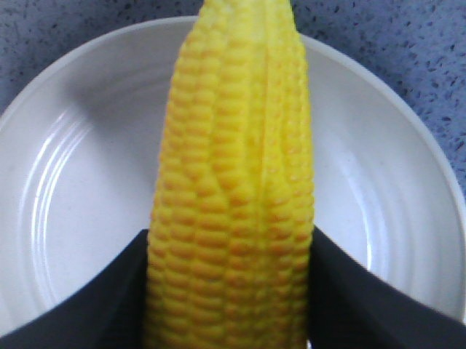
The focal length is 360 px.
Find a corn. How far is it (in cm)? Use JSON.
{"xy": [230, 229], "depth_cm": 8.4}
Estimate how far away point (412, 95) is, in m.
0.143
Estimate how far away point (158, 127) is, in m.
0.149
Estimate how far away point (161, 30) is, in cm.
12.4
